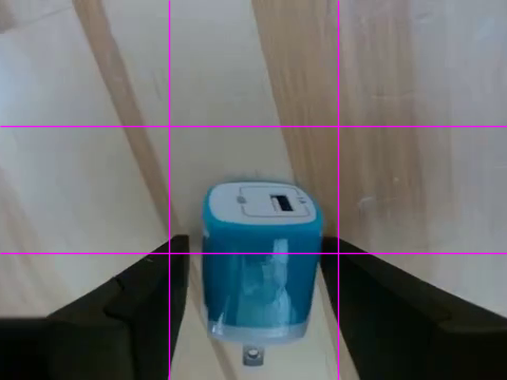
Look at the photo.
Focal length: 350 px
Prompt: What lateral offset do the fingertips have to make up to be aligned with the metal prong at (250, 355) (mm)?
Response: left 4 mm

